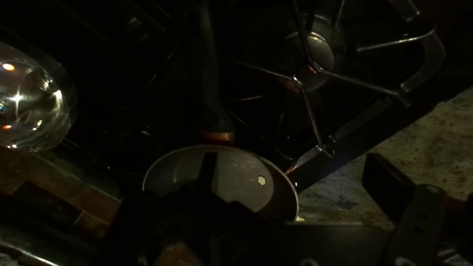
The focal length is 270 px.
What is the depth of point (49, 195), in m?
0.453
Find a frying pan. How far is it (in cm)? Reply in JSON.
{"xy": [244, 175], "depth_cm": 36.5}
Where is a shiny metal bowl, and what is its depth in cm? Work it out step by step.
Pixel: (33, 103)
Opposite edges: (38, 50), (38, 150)
Apparent size = 150 − 50 = 100 px
Physical size ≈ 10.6 cm
Distance = focal length × physical size ÷ apparent size = 270 × 10.6 ÷ 100 = 28.6 cm
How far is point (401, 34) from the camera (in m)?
0.286
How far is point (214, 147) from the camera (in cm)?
29.2
